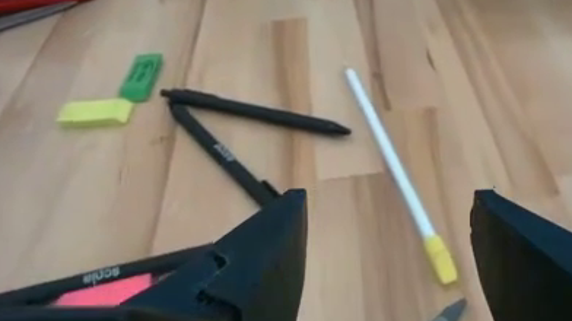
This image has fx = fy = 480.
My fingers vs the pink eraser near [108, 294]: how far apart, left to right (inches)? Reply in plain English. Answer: Around 5.2 in left.
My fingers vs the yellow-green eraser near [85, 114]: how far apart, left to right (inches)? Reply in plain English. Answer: Around 7.8 in left.
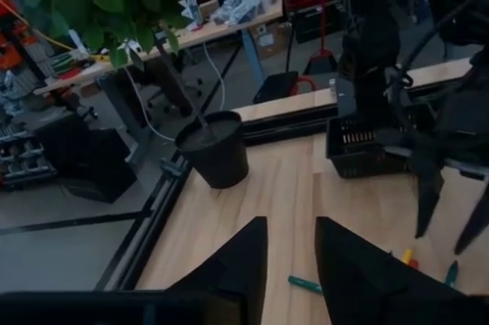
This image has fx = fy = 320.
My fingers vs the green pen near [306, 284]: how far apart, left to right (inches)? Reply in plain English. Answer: Around 1.3 in right.
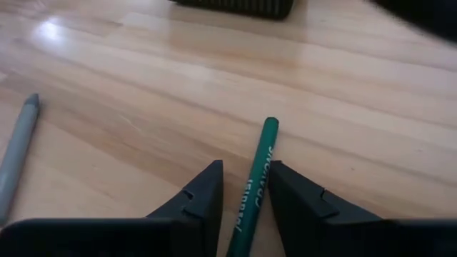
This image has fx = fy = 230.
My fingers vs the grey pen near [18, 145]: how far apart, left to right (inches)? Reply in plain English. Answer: Around 4.4 in left.
